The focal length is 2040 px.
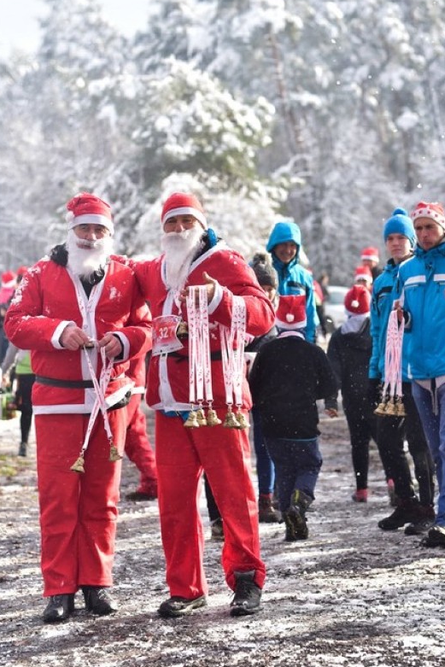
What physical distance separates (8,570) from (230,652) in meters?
4.35

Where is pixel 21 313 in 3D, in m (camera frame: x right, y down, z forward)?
(-1.02, -0.10, 10.35)

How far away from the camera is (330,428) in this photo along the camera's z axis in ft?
84.4

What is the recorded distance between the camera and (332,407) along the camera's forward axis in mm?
14410

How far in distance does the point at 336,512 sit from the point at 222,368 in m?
5.66

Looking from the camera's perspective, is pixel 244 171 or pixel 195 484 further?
pixel 244 171

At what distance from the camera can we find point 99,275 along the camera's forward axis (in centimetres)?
1037

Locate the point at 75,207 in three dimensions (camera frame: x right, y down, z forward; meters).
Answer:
(-0.76, -0.65, 10.49)

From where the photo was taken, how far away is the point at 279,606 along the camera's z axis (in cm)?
995

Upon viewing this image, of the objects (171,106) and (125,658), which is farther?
(171,106)

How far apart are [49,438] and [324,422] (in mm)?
16651

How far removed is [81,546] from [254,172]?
55248 millimetres

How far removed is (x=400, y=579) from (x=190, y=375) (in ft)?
6.26

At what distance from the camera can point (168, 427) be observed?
32.8 feet

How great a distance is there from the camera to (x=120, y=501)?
1723 centimetres

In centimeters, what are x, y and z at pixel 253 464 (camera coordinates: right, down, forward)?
(33, 140, 2194)

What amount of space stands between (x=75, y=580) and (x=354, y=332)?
20.9 ft

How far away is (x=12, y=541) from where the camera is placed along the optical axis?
14665 mm

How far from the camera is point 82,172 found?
79221 mm

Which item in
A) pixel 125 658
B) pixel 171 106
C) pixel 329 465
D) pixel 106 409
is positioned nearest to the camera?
pixel 125 658

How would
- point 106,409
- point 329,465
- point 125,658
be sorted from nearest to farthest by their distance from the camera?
1. point 125,658
2. point 106,409
3. point 329,465

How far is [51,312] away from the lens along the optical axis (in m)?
10.3

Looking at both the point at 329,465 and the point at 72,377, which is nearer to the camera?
the point at 72,377
